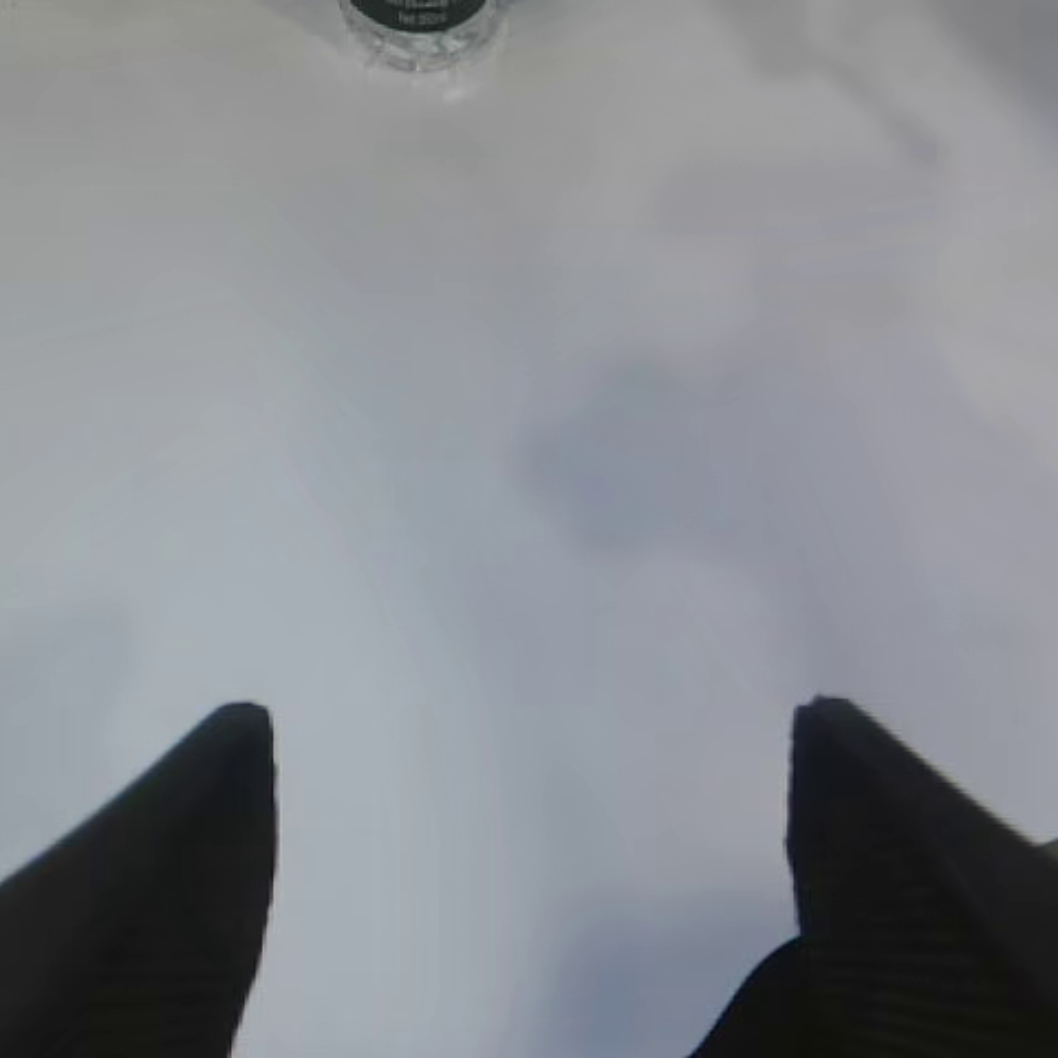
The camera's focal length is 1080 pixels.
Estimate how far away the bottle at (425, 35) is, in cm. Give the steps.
True size ≈ 5.0 cm
Opposite edges: (358, 35), (490, 35)
Size in the image = 490 - 358 = 132 px
Depth = focal length * true size / size in the image = 1080 * 5.0 / 132 = 40.9 cm
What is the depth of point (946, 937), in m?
0.081
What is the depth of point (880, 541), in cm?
37.7
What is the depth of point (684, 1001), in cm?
33.3
